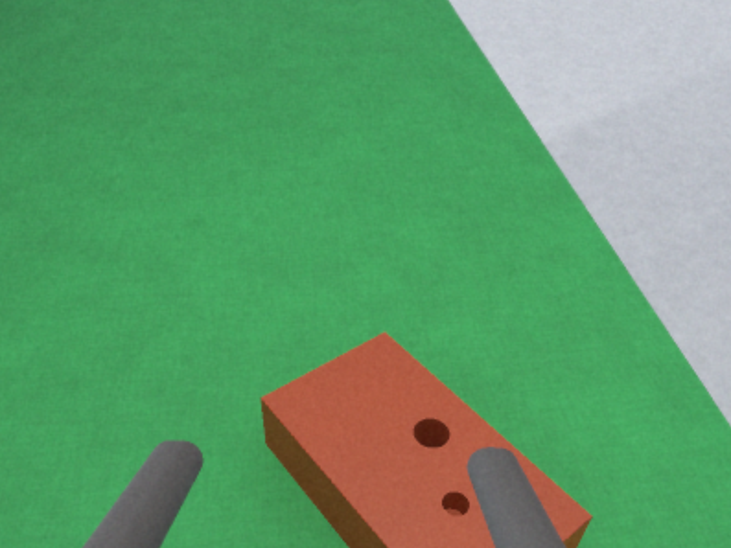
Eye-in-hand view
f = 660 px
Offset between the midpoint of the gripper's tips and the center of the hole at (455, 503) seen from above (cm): 11.6 centimeters
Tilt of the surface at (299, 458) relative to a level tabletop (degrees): 89°
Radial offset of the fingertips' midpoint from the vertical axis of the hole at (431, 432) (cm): 15.4 centimeters
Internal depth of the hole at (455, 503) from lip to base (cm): 1.8 centimeters
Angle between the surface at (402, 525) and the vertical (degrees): 90°
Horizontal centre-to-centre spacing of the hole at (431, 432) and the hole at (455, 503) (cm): 4.8 centimeters
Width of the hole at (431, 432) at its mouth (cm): 2.2 centimeters
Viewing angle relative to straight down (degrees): 51°
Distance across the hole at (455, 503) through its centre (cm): 1.5 centimeters
